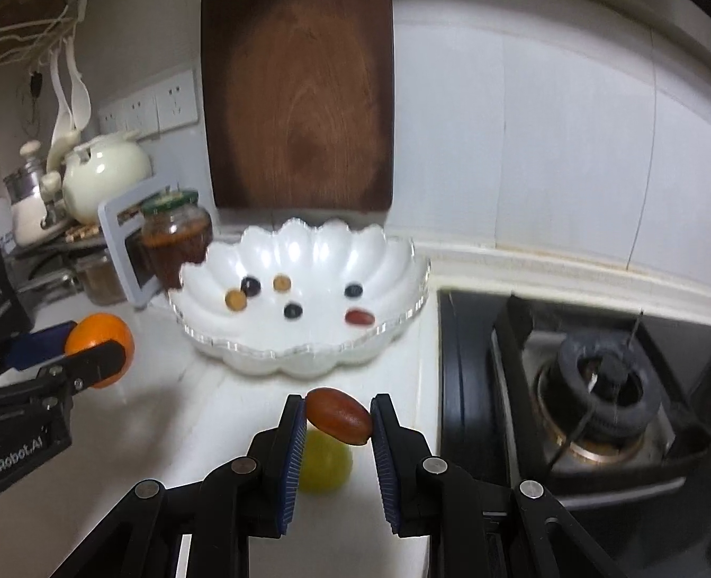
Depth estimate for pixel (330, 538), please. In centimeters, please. 16.6 cm
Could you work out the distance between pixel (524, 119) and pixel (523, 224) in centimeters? 15.0 cm
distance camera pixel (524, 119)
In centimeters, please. 34.6 cm
